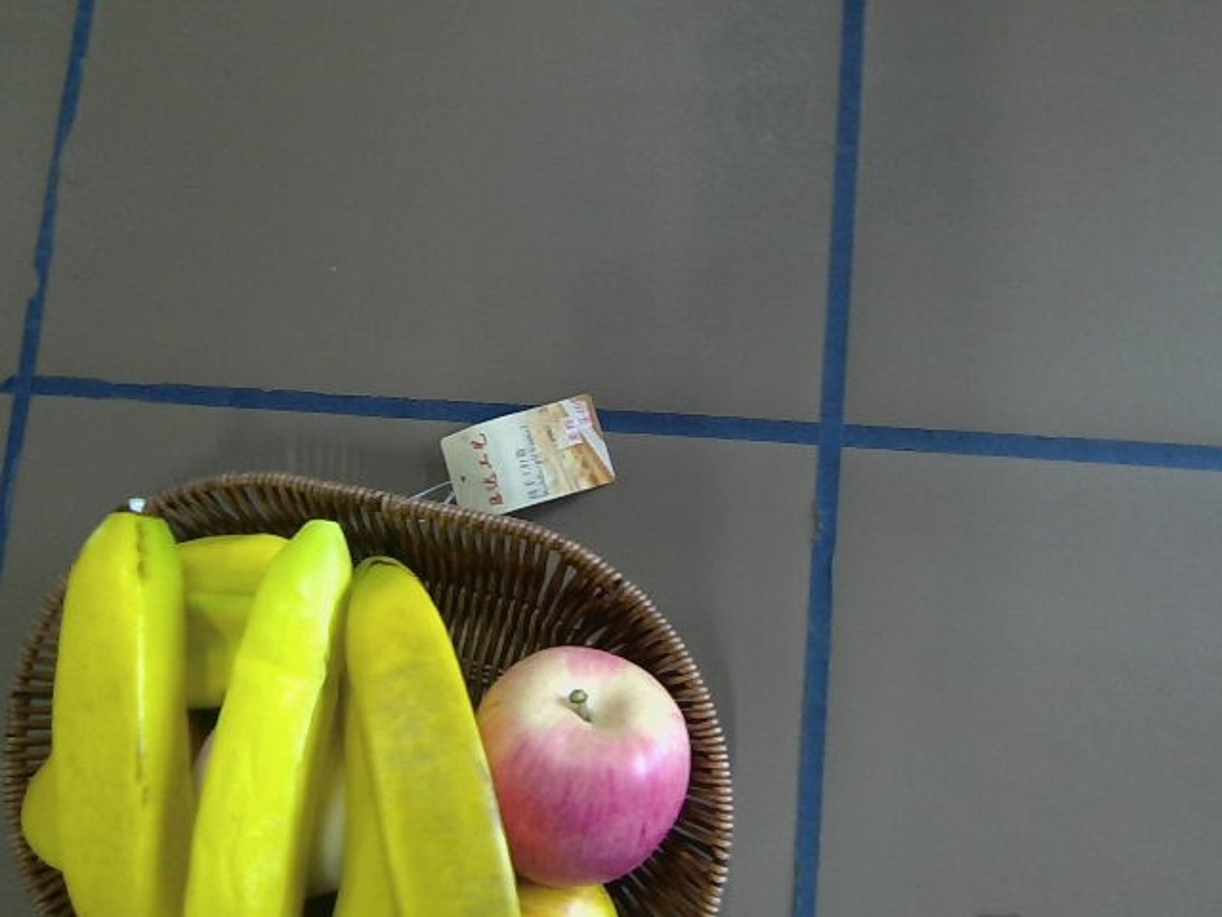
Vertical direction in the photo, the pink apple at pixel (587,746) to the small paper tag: up.
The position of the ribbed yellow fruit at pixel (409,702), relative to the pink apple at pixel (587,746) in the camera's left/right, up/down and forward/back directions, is 5.9 cm left, 1.8 cm up and 1.0 cm back.
